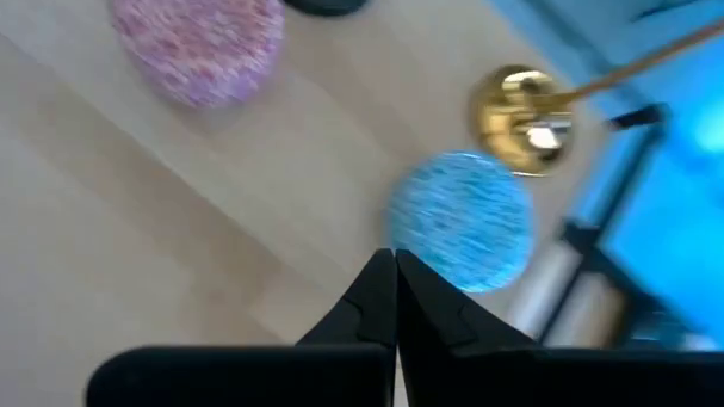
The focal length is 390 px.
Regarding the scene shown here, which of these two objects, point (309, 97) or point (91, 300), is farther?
point (91, 300)

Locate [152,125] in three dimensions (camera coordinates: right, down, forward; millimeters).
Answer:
(-89, -33, 163)

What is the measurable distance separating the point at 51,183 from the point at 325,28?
9.06 inches

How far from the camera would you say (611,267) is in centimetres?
41.3

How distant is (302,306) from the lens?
1.043ft

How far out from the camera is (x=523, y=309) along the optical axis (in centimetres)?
21.2

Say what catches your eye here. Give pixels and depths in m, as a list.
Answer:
- blue glitter disc (462,220): 0.161 m

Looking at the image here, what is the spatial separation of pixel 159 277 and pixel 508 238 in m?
0.249

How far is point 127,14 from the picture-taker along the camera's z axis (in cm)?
12.8

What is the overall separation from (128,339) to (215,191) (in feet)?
0.599

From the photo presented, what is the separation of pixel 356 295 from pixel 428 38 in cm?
17.6

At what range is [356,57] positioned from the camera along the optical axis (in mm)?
196

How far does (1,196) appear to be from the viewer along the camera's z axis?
263 millimetres

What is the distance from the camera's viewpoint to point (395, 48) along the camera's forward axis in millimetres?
203

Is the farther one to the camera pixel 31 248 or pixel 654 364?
pixel 31 248

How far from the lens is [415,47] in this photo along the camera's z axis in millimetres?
207

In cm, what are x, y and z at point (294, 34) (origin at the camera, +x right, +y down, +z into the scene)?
(-3.3, -8.2, 18.7)

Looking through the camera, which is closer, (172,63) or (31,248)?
(172,63)
